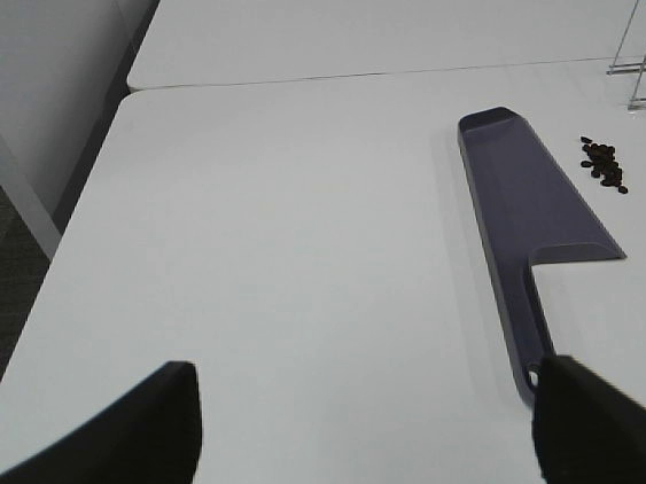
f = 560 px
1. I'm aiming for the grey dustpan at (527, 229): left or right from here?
right
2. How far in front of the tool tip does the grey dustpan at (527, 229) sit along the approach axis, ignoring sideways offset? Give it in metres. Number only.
0.371
